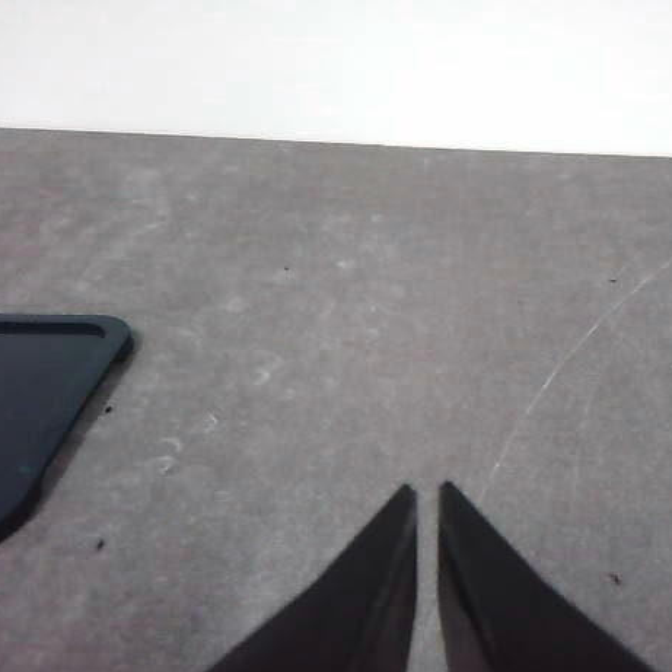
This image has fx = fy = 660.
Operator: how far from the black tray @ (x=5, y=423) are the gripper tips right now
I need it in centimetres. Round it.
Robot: 26 centimetres.
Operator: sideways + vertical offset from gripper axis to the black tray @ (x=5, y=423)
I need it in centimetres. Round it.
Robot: Left: 19 centimetres, then down: 7 centimetres.
